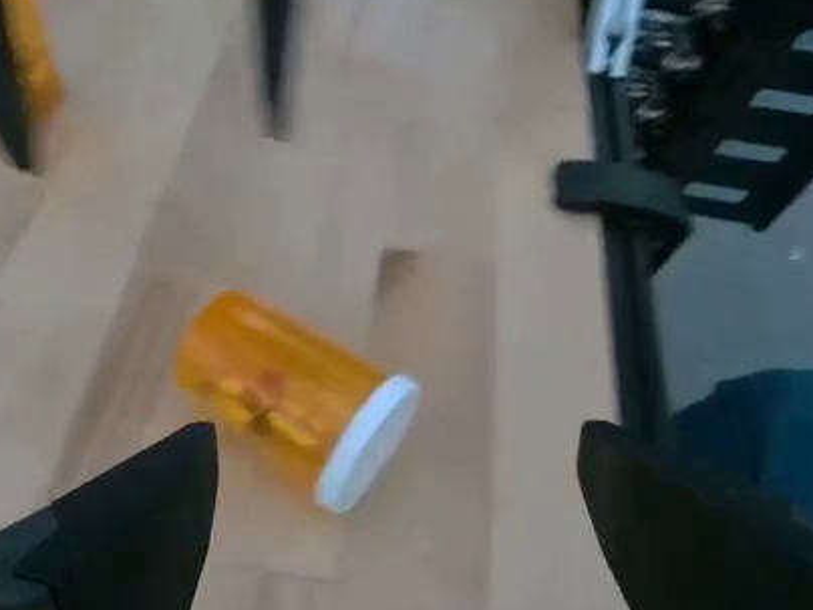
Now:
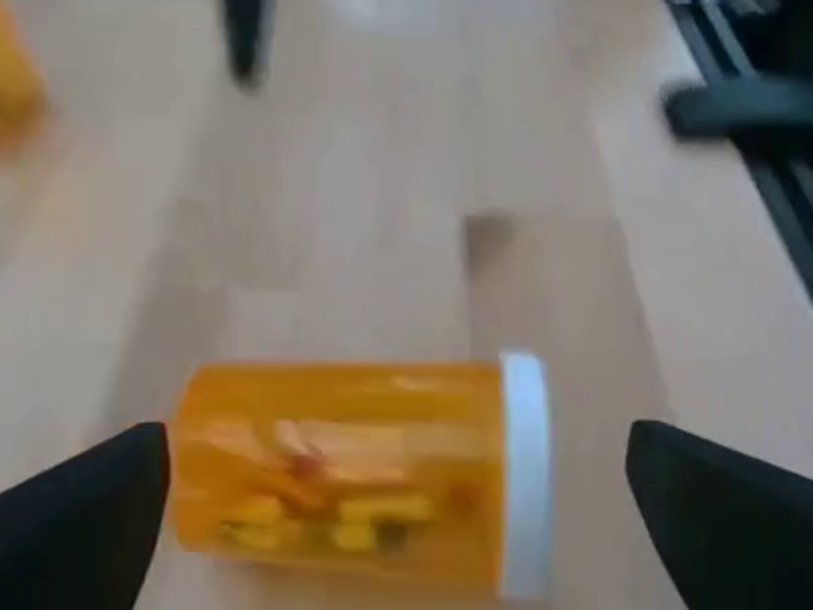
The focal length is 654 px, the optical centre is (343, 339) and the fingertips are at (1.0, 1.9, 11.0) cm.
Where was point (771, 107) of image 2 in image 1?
[632, 193]
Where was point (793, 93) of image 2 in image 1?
[653, 184]
